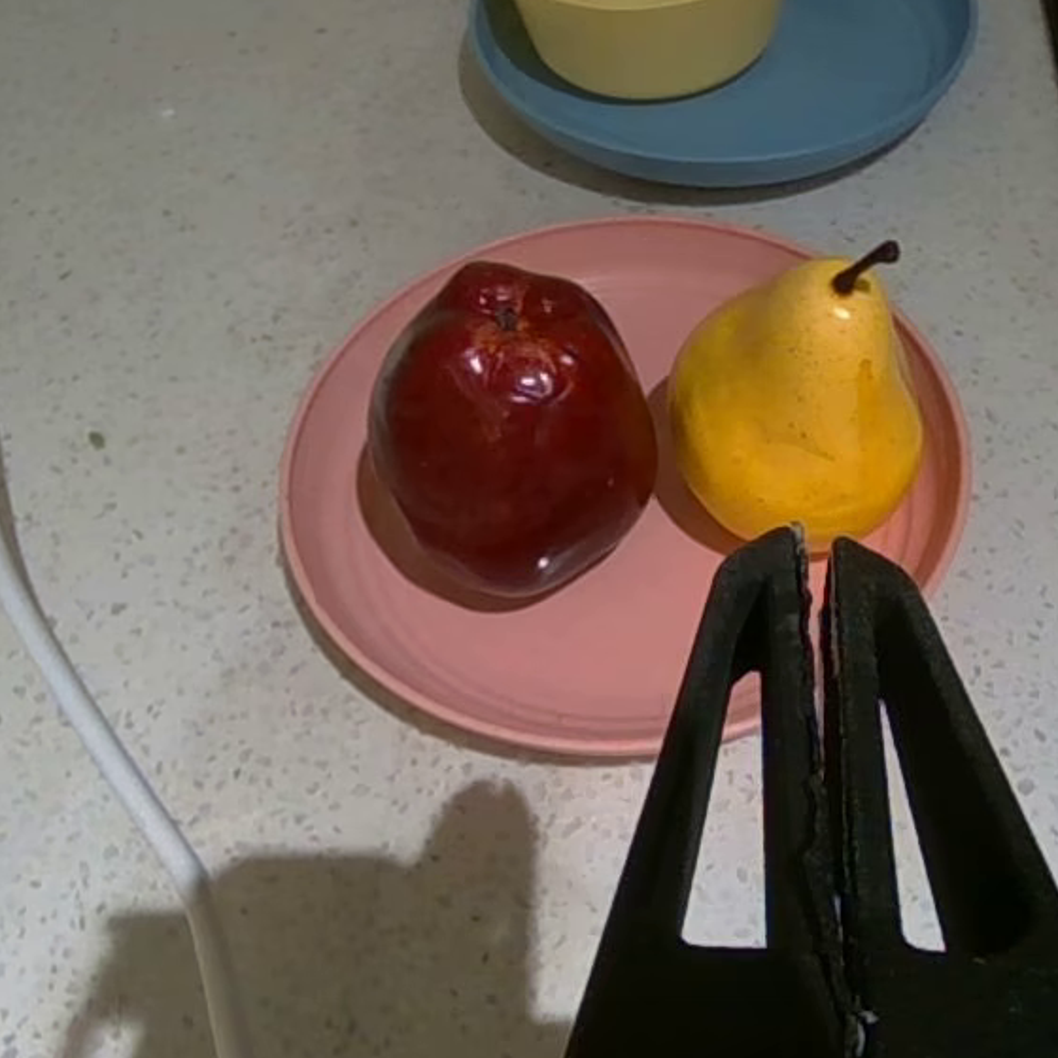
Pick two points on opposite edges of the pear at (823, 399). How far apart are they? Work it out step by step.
True size ≈ 6.6 cm
Endpoints: (672, 420), (910, 388)
Apparent size = √((910 − 672)² + (420 − 388)²) = 240 px
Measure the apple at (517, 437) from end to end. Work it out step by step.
True size ≈ 8.1 cm
Endpoints: (431, 303), (597, 560)
Apparent size = √((597 − 431)² + (560 − 303)²) = 306 px
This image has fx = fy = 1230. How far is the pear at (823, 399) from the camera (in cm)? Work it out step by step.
Distance = focal length × true size ÷ apparent size = 1230 × 6.6 ÷ 240 = 33.8 cm
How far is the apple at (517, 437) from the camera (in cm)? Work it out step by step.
Distance = focal length × true size ÷ apparent size = 1230 × 8.1 ÷ 306 = 32.6 cm
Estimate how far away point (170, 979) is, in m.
0.309
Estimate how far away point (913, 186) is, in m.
0.480
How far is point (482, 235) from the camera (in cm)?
46.3
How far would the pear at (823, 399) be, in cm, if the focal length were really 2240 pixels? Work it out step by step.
Distance = focal length × true size ÷ apparent size = 2240 × 6.6 ÷ 240 = 61.6 cm
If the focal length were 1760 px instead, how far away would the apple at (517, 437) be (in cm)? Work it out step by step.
Distance = focal length × true size ÷ apparent size = 1760 × 8.1 ÷ 306 = 46.6 cm
